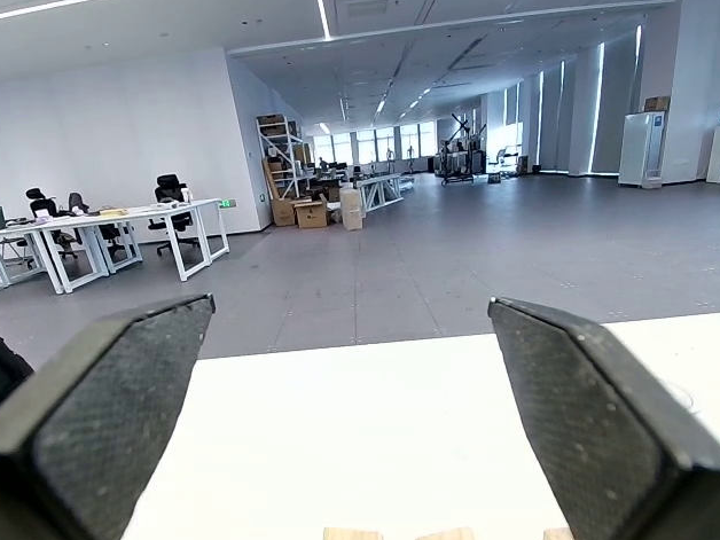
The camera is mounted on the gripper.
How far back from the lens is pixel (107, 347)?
That's 5.8 cm.
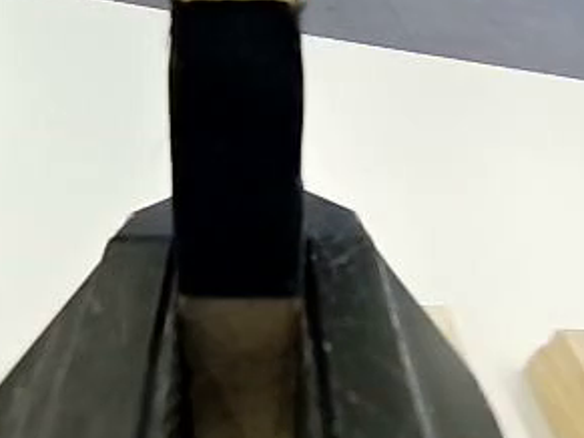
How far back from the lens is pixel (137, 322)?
That's 6.4 cm.
